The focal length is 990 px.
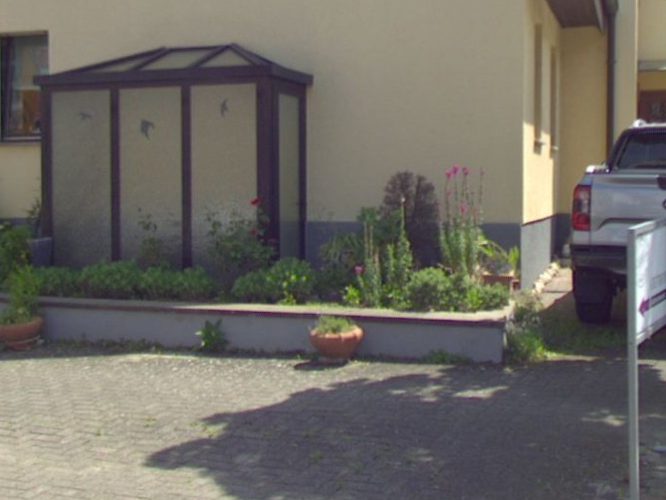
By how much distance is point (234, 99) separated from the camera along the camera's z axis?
34.8 feet

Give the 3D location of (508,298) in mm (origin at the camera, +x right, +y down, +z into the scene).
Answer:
(1389, 371, 7986)

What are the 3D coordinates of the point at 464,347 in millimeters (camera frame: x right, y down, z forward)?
(972, 700, 7452)

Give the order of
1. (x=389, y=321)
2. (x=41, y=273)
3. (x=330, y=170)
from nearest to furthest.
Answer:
(x=389, y=321) → (x=41, y=273) → (x=330, y=170)

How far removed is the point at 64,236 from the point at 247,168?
81.7 inches

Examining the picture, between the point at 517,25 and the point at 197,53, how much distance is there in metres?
3.46

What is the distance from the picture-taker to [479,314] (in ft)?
25.6

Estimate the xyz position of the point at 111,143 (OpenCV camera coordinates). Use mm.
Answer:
(-2325, -1080, 10337)

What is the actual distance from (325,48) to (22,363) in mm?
4447

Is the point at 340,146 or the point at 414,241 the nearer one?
the point at 414,241

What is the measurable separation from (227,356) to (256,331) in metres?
0.32

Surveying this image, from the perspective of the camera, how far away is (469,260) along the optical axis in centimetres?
856

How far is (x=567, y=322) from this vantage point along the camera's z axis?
9378 millimetres

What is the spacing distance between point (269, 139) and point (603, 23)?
5712 mm

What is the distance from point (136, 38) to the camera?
1104 centimetres

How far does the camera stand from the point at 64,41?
11282 millimetres

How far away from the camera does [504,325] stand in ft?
23.9

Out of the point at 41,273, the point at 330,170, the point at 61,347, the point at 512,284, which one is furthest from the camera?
the point at 330,170

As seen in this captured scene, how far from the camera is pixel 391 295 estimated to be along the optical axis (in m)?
8.34

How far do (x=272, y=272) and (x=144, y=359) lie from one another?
1.35 metres

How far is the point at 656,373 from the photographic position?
7.08 m

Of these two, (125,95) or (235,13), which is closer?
(125,95)

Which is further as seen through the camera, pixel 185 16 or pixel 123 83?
pixel 185 16
